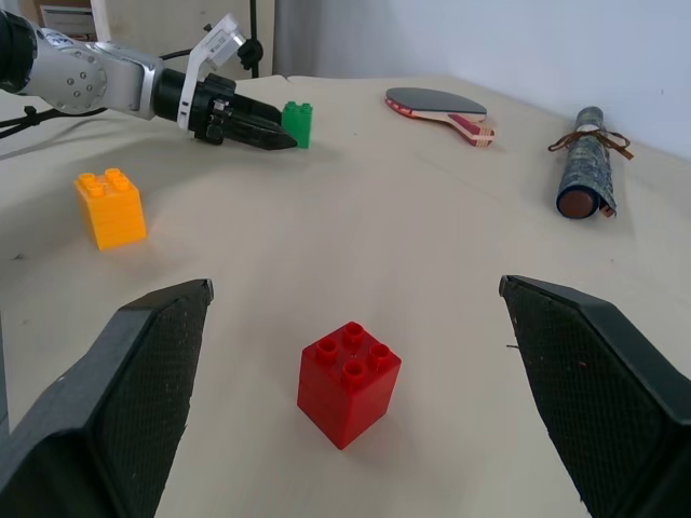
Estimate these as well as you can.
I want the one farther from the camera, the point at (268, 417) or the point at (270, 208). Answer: The point at (270, 208) is the farther one.
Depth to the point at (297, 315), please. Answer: The point at (297, 315) sits about 25.4 cm away.
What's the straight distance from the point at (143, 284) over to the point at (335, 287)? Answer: 12.1 cm or so.
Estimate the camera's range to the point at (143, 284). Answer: 26.5 cm from the camera.
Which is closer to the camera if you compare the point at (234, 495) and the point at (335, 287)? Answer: The point at (234, 495), it seems.
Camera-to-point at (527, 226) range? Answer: Somewhere near 38.5 cm.
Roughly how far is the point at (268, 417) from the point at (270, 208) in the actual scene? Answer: Roughly 19.7 cm in a straight line.
